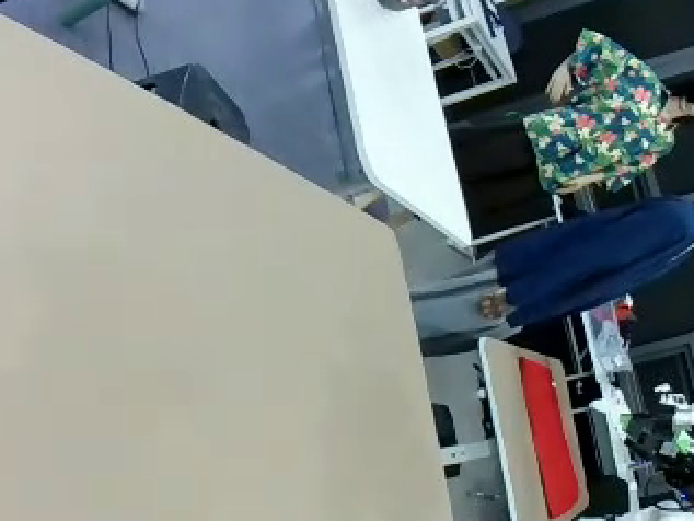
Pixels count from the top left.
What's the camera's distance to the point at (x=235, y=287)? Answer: Roughly 81.0 centimeters.
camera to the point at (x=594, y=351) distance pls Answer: Depth: 403.9 centimeters.
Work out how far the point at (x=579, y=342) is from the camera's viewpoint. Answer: Estimated at 427.1 centimeters.
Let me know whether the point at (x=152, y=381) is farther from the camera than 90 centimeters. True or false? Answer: false
